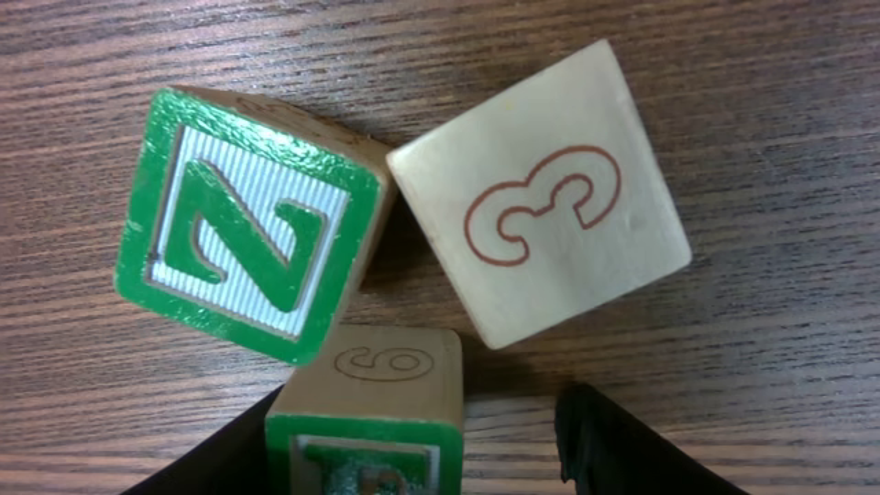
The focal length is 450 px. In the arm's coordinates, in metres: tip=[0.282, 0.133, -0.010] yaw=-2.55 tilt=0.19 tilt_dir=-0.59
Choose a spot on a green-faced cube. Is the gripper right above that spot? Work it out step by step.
Green-faced cube: at (261, 191)
Spot straight below the gripper: (437, 397)
Error right in the picture ≈ -0.019 m
Error up in the picture ≈ 0.050 m
Picture right, in the arm's axes = (cos(yaw), sin(yaw)) = (cos(-2.55), sin(-2.55)) = (-0.830, -0.558)
Picture up, in the arm's axes = (-sin(yaw), cos(yaw)) = (0.558, -0.830)
Move = error right × picture right + error up × picture up = -0.019 × (-0.830, -0.558) + 0.050 × (0.558, -0.830) = (0.044, -0.031) m
Goal = tip + move = (0.282, 0.133) + (0.044, -0.031) = (0.326, 0.102) m
Distance to move = √(0.044² + (-0.031)²) = 0.054 m
Lined up (within 0.02 m)? 0.054 ≥ 0.02, so no
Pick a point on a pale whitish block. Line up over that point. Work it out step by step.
Pale whitish block: at (530, 179)
Spot straight below the gripper: (437, 397)
Error right in the picture ≈ 0.014 m
Error up in the picture ≈ 0.052 m
Picture right, in the arm's axes = (cos(yaw), sin(yaw)) = (cos(-2.55), sin(-2.55)) = (-0.830, -0.558)
Picture up, in the arm's axes = (-sin(yaw), cos(yaw)) = (0.558, -0.830)
Move = error right × picture right + error up × picture up = 0.014 × (-0.830, -0.558) + 0.052 × (0.558, -0.830) = (0.017, -0.051) m
Goal = tip + move = (0.282, 0.133) + (0.017, -0.051) = (0.299, 0.082) m
Distance to move = √(0.017² + (-0.051)²) = 0.054 m
Lined up before moving (within 0.02 m)? 0.054 ≥ 0.02, so no
